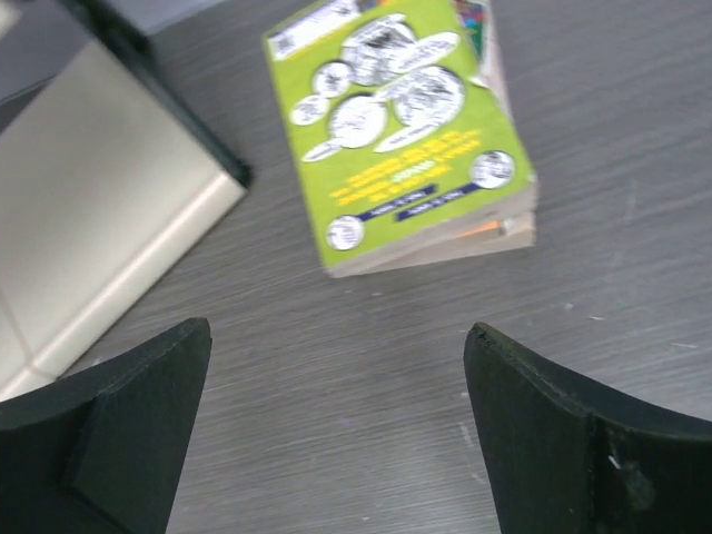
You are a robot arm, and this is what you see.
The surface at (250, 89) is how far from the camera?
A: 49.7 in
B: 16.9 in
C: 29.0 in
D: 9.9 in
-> B
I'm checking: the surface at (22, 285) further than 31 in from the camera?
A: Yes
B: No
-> B
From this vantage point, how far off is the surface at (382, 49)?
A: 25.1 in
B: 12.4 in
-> B
